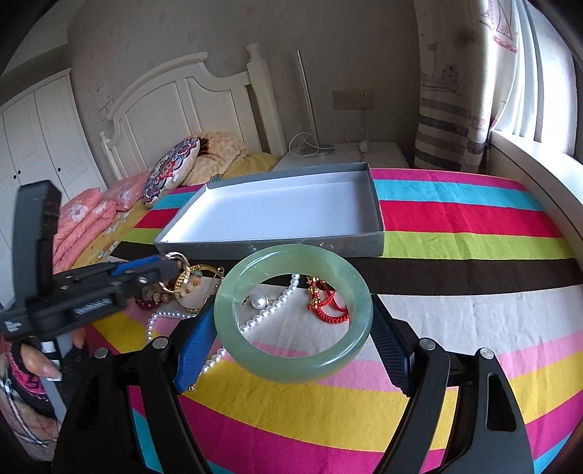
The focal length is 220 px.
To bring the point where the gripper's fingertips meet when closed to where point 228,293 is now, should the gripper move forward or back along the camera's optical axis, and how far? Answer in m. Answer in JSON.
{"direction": "back", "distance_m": 0.025}

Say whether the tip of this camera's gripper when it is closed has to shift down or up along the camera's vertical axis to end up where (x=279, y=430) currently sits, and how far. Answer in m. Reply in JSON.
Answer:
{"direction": "down", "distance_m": 0.093}

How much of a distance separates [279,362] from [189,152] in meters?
0.95

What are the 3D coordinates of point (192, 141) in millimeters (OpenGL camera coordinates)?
(-447, 442, -860)

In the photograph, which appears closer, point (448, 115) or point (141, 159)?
point (448, 115)

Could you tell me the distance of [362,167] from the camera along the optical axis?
1.058 ft

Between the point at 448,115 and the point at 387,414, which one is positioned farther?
the point at 448,115

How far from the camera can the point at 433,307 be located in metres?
0.16

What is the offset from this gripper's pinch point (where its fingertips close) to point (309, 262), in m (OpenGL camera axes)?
(0.008, 0.024, 0.004)

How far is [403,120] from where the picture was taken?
808 mm

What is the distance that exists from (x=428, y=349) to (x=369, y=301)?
0.04 metres

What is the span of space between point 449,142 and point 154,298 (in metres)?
0.80

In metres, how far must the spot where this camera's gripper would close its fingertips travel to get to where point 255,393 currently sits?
0.08

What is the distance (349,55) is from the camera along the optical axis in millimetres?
687

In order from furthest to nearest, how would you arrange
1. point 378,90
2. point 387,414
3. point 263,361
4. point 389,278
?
1. point 378,90
2. point 389,278
3. point 387,414
4. point 263,361

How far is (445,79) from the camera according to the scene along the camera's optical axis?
16.35 inches

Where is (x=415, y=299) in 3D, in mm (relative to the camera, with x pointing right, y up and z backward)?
(105, -51, -169)

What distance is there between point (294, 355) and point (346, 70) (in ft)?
3.37

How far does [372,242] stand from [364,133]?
0.90 meters

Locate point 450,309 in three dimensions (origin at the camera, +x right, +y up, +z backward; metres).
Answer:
(0.133, -0.058, -0.151)

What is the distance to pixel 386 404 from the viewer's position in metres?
0.11

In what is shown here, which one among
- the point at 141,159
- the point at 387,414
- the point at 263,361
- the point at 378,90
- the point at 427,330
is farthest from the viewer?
the point at 141,159

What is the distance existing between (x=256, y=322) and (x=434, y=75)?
2.525 feet

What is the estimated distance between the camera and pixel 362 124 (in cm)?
88.3

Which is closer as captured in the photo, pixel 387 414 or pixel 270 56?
pixel 387 414

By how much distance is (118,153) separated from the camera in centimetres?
131.7

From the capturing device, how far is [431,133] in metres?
0.55
